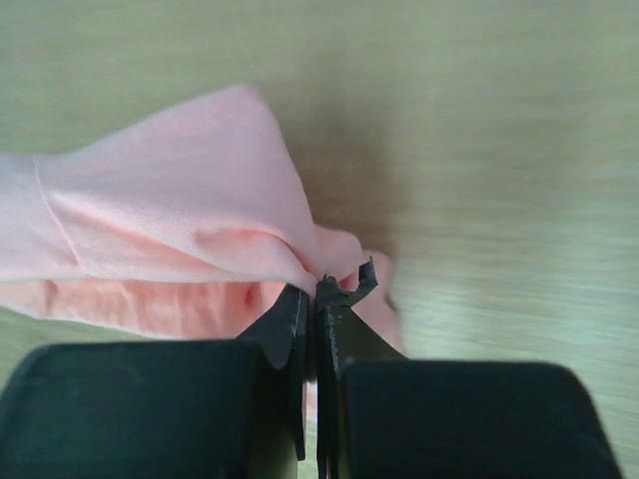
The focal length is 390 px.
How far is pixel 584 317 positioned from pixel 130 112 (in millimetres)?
461

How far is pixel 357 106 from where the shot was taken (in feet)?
1.076

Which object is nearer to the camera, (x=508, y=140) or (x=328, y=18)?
(x=508, y=140)

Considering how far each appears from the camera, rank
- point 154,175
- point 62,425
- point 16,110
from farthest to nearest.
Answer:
point 16,110 > point 154,175 > point 62,425

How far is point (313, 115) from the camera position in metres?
0.342

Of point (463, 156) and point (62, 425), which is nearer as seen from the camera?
point (62, 425)

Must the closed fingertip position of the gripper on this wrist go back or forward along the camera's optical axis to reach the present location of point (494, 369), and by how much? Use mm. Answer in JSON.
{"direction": "back", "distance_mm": 116}

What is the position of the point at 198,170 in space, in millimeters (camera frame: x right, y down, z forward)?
(-60, -34, 192)

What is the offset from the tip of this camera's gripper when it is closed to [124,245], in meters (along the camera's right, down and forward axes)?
(-0.093, -0.015, 0.040)

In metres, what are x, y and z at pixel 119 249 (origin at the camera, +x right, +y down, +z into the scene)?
(-0.099, 0.005, 0.190)

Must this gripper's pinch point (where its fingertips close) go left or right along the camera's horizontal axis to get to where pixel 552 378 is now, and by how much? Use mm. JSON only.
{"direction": "right", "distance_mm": 23}

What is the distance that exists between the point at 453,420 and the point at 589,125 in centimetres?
31.1

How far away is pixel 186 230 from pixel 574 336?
27.6cm

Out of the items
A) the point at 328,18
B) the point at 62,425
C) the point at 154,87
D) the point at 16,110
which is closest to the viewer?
the point at 62,425

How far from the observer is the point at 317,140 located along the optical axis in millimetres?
343

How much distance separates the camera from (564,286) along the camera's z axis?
11.04 inches

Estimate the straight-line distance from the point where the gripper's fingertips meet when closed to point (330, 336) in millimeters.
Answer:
62

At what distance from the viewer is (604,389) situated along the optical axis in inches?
10.83

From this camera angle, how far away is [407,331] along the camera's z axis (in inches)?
12.74

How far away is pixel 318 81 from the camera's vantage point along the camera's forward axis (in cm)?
33.9

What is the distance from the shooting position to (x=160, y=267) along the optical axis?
0.613 ft

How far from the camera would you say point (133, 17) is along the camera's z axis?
1.343 ft

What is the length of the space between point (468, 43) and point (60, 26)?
1.485 feet

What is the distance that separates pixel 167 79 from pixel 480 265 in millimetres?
349

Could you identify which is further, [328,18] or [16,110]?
[16,110]

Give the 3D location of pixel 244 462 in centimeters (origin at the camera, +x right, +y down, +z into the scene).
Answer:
(-0.8, 2.2, 3.8)

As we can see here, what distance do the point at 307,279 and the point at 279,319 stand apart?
1.45 inches
